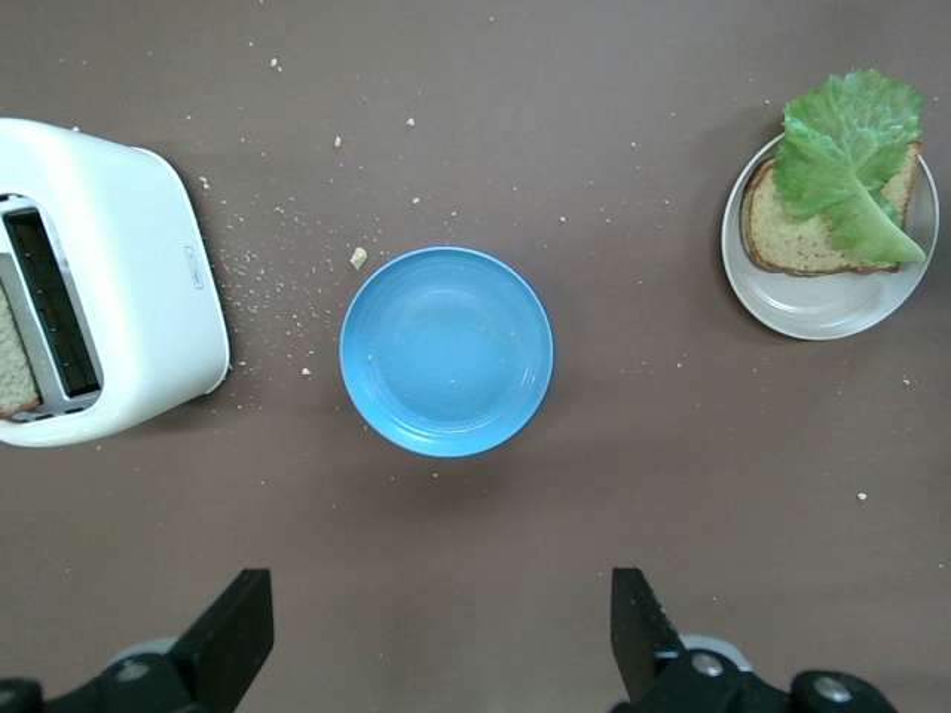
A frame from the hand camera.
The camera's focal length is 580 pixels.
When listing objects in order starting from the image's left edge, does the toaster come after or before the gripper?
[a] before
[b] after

[a] before

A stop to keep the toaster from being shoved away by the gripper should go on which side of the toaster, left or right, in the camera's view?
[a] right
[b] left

[b] left

